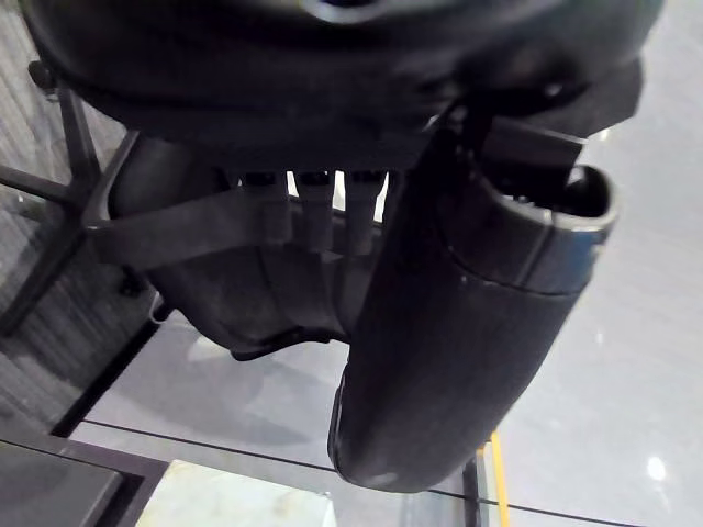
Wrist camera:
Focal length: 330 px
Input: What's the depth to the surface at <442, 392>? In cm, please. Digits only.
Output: 6.7
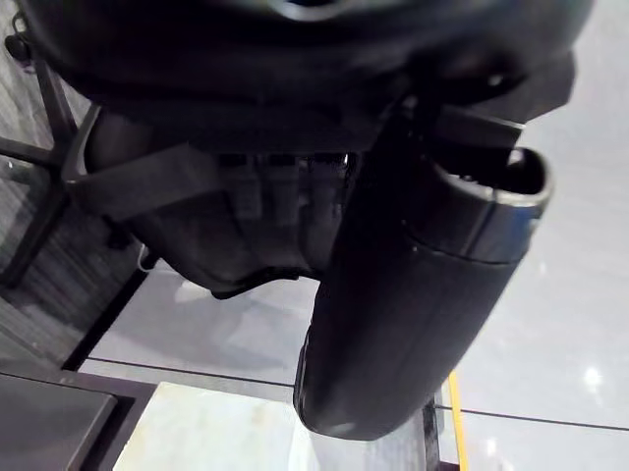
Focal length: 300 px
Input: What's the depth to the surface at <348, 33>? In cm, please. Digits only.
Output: 4.5
